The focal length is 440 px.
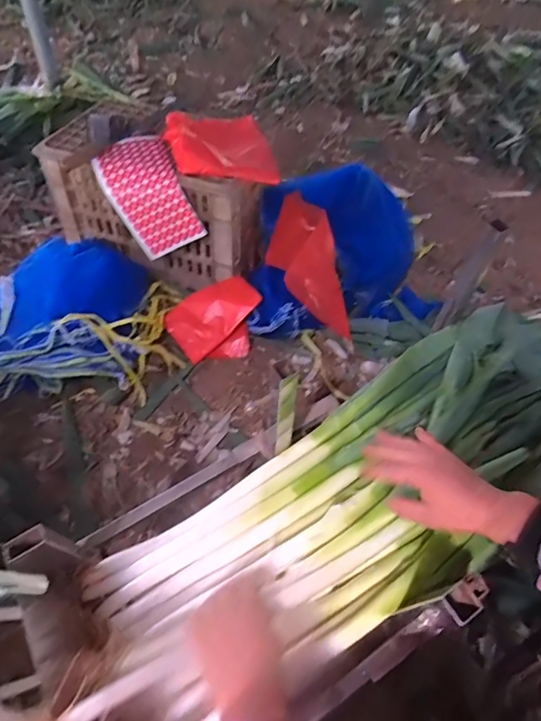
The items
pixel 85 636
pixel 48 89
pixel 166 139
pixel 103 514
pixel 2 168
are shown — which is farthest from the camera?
pixel 48 89

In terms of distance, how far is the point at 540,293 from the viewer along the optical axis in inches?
50.11

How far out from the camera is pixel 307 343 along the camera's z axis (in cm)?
103.3

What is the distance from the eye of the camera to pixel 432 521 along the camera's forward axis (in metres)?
0.46

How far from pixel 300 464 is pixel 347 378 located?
14.44 inches

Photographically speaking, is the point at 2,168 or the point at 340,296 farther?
the point at 2,168

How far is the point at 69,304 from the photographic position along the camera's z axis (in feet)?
3.25

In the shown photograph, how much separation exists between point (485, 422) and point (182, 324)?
676 mm

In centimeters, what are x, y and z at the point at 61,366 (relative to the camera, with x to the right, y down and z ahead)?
(-43.3, 1.3, 91.5)

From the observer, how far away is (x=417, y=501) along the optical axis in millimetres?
473

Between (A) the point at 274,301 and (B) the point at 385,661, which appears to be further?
(A) the point at 274,301

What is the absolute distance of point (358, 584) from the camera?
55.3 centimetres

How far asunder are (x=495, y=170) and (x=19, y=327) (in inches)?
64.39

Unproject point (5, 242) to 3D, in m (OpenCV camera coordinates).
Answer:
(-0.738, -0.330, 1.230)

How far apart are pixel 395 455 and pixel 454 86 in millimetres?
1881

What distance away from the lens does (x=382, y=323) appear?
1.05 metres

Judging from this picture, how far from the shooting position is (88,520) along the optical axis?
2.648 ft

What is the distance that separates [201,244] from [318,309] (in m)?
0.32

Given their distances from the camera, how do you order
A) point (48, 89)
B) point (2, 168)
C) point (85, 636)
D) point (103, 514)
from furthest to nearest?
point (48, 89), point (2, 168), point (103, 514), point (85, 636)

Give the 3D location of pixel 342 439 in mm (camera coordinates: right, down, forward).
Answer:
(110, 121, 672)

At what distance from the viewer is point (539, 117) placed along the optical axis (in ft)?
5.45

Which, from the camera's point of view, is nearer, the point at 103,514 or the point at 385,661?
the point at 385,661

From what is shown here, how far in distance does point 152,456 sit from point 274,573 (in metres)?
0.42
